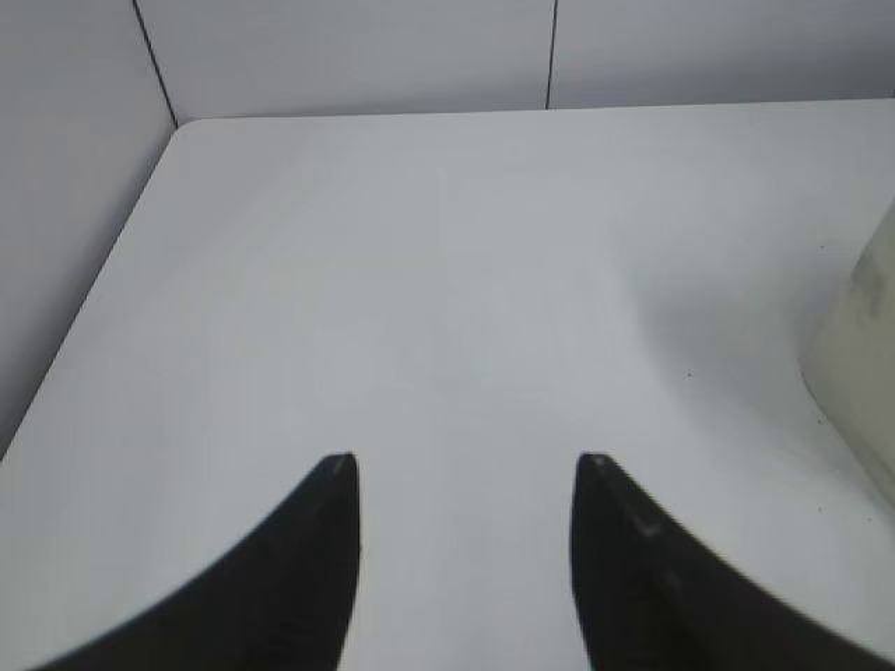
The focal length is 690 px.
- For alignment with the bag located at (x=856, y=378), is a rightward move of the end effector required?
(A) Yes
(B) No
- A
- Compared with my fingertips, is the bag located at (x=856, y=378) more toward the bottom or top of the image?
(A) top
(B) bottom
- A
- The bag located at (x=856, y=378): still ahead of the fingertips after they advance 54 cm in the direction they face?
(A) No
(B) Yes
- A
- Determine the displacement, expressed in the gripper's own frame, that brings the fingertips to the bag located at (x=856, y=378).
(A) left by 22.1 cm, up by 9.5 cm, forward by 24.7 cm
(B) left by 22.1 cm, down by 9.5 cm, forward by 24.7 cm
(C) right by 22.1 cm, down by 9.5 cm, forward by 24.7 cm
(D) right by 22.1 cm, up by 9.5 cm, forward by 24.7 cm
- C
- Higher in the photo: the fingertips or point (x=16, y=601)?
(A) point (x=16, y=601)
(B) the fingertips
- B
